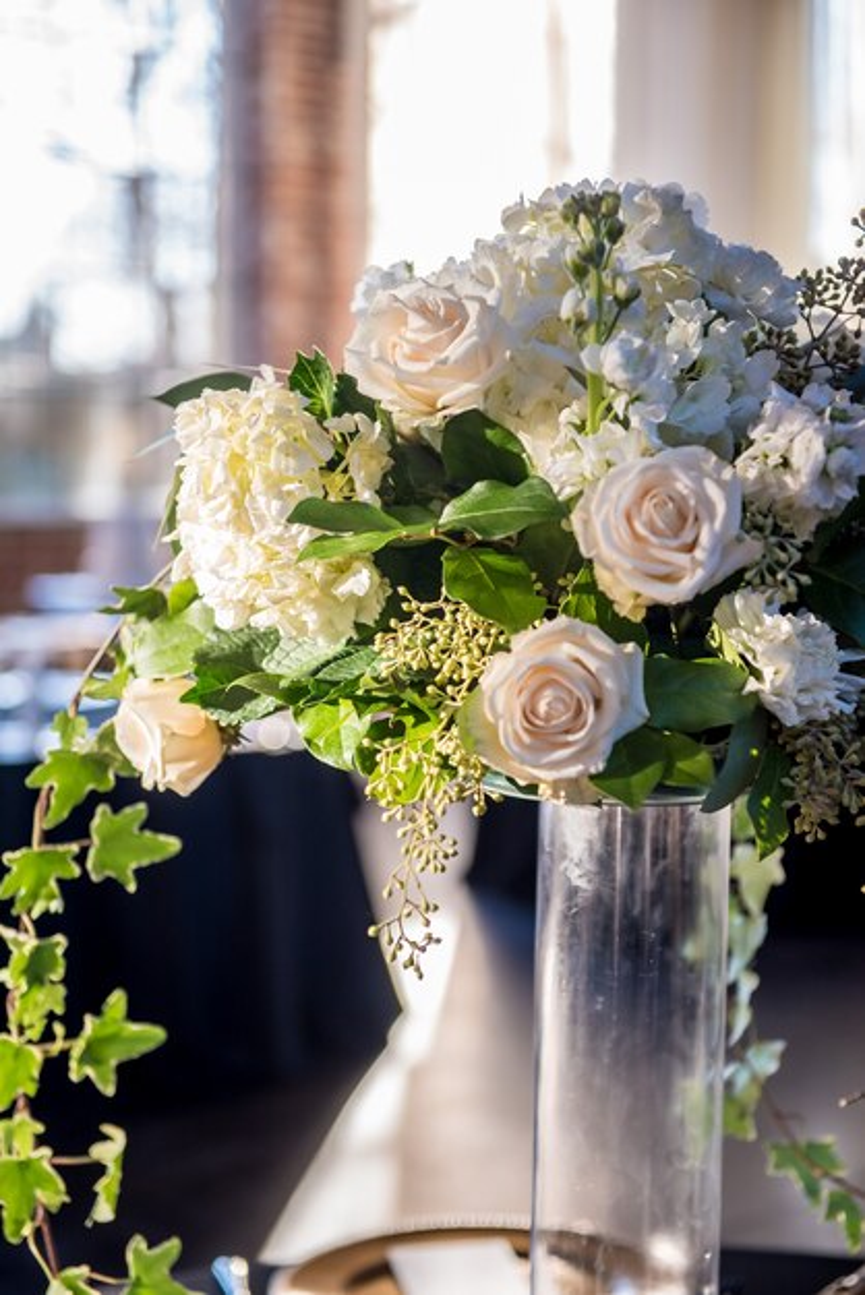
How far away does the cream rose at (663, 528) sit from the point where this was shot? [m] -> 1.465 metres
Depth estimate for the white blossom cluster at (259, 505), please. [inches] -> 61.1 inches
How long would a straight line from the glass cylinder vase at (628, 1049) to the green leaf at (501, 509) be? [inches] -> 15.2 inches
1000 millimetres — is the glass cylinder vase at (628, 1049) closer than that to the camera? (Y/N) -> N
